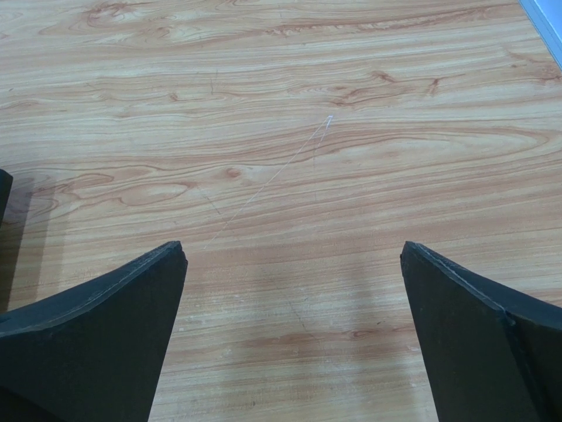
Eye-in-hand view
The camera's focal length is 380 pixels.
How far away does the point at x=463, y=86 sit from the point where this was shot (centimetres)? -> It's roughly 28.0 centimetres from the lens.
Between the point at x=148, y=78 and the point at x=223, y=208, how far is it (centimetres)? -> Somewhere around 13.2 centimetres.
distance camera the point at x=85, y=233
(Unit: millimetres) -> Maybe 238 millimetres.
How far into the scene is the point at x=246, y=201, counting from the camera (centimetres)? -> The depth is 24.4 centimetres.
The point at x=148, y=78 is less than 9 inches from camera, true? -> nope
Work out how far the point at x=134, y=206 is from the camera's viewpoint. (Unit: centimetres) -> Somewhere near 24.5 centimetres.
